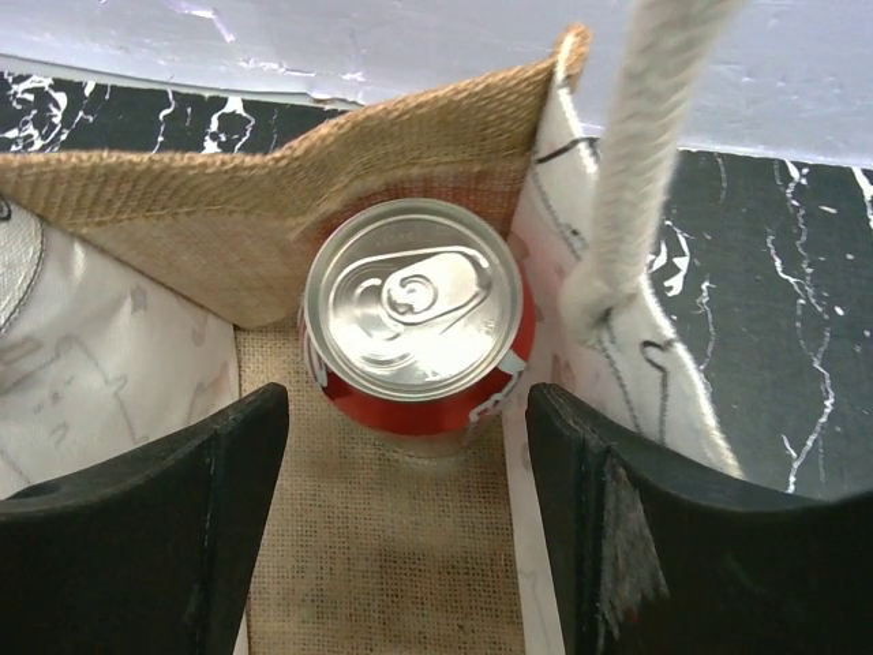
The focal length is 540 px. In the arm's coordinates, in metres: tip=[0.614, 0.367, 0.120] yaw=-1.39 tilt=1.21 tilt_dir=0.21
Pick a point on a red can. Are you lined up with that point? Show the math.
Red can: at (418, 317)
Where the gripper would land if lowered vertically: (408, 393)
Gap right in the picture ~ 0.004 m
Gap up in the picture ~ 0.013 m
Picture right, in the arm's axes = (cos(yaw), sin(yaw)) = (cos(-1.39), sin(-1.39)) = (0.180, -0.984)
Picture up, in the arm's axes = (-sin(yaw), cos(yaw)) = (0.984, 0.180)
Move = gap right * picture right + gap up * picture up = 0.004 * (0.180, -0.984) + 0.013 * (0.984, 0.180) = (0.014, -0.002) m
New position = tip + move = (0.614, 0.367) + (0.014, -0.002) = (0.628, 0.365) m
Length of the move = sqrt(0.014**2 + (-0.002)**2) = 0.014 m
Lined up (within 0.02 m)? 0.014 < 0.02, so yes
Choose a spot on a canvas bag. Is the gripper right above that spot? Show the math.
Canvas bag: at (152, 206)
Where the gripper would land if lowered vertically: (408, 393)
Gap right in the picture ~ -0.056 m
Gap up in the picture ~ 0.035 m
Picture right, in the arm's axes = (cos(yaw), sin(yaw)) = (cos(-1.39), sin(-1.39)) = (0.180, -0.984)
Picture up, in the arm's axes = (-sin(yaw), cos(yaw)) = (0.984, 0.180)
Move = gap right * picture right + gap up * picture up = -0.056 * (0.180, -0.984) + 0.035 * (0.984, 0.180) = (0.024, 0.061) m
New position = tip + move = (0.614, 0.367) + (0.024, 0.061) = (0.638, 0.428) m
Length of the move = sqrt(0.024**2 + 0.061**2) = 0.066 m
Lined up (within 0.02 m)? 0.066 >= 0.02, so no
